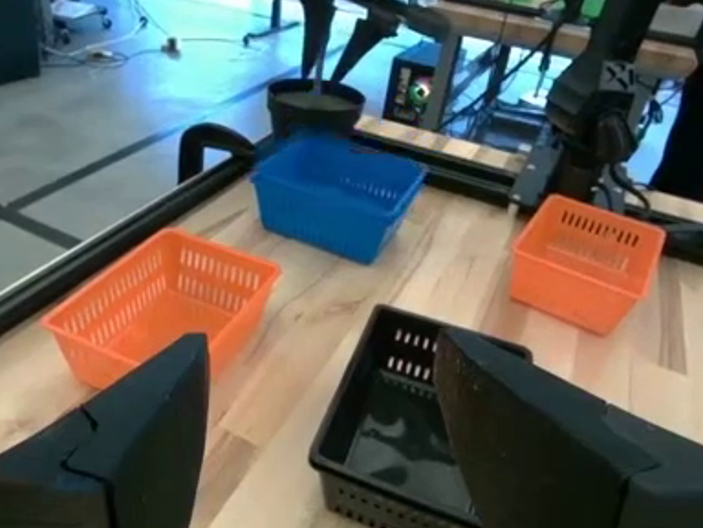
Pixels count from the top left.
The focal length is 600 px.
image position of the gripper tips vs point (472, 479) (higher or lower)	higher
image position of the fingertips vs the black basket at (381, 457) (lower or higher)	higher
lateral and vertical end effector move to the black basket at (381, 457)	2.5 inches right / 8.0 inches down
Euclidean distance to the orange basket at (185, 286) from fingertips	16.5 inches
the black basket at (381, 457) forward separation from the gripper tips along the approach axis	8.8 inches
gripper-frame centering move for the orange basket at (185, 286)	3.3 inches left / 5.8 inches down
